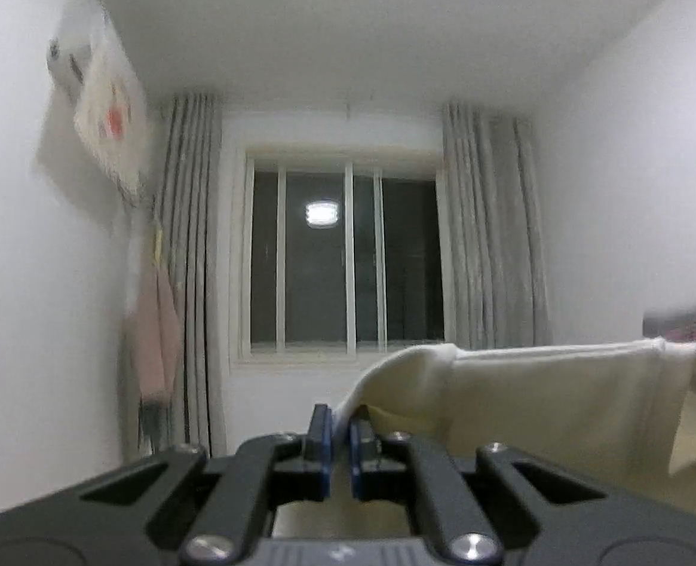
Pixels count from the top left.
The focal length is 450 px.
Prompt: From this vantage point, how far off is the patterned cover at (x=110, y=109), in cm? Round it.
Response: 187cm

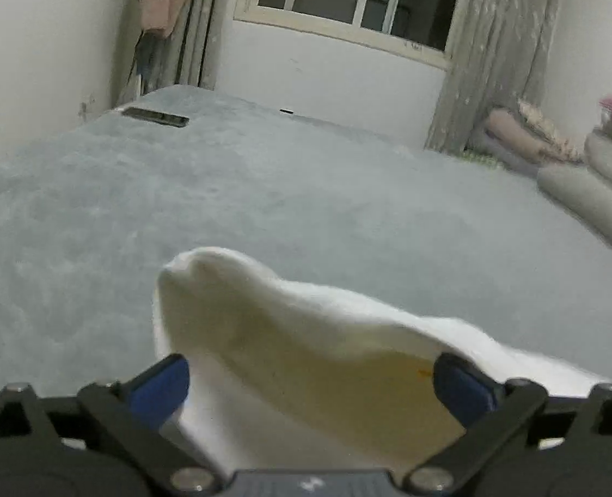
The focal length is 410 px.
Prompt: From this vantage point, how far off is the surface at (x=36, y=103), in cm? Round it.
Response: 132cm

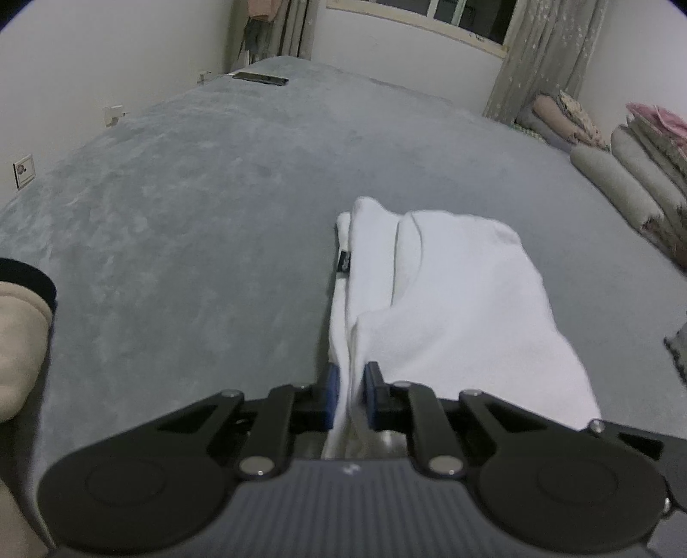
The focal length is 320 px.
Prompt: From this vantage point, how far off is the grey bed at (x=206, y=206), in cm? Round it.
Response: 27cm

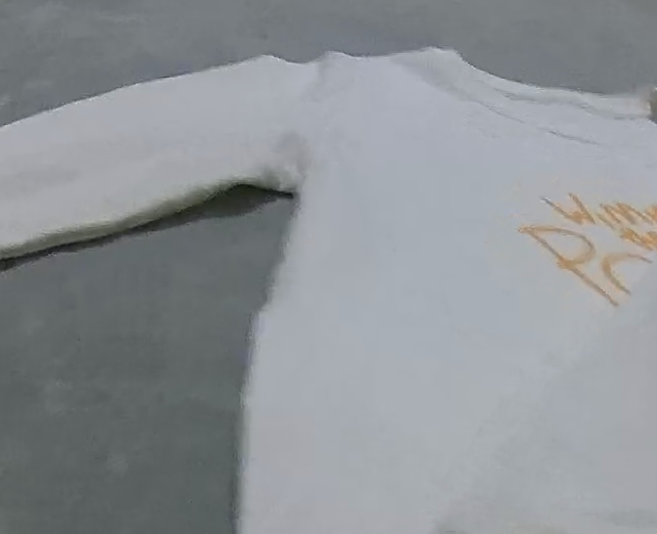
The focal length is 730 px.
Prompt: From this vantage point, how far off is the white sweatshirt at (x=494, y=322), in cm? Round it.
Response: 24cm

